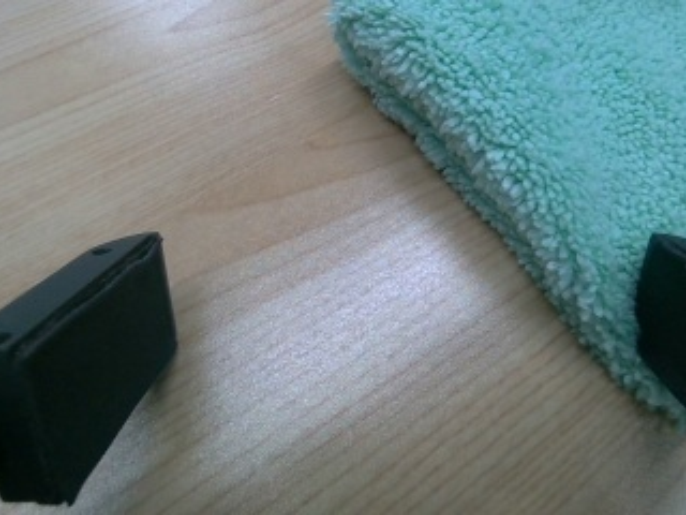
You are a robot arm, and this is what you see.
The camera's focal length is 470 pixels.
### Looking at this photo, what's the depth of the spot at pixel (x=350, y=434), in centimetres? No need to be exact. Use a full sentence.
The camera sees the spot at pixel (x=350, y=434) at a depth of 9 centimetres.

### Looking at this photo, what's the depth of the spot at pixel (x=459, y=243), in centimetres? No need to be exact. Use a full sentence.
The camera sees the spot at pixel (x=459, y=243) at a depth of 11 centimetres.

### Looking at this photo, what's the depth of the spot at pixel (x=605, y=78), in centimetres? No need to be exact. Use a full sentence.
The camera sees the spot at pixel (x=605, y=78) at a depth of 10 centimetres.

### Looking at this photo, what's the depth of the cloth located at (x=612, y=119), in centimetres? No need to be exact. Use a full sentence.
The camera sees the cloth located at (x=612, y=119) at a depth of 9 centimetres.

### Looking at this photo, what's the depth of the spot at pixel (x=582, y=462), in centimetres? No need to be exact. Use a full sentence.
The camera sees the spot at pixel (x=582, y=462) at a depth of 9 centimetres.

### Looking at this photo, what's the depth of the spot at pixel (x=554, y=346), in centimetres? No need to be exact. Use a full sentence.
The camera sees the spot at pixel (x=554, y=346) at a depth of 10 centimetres.

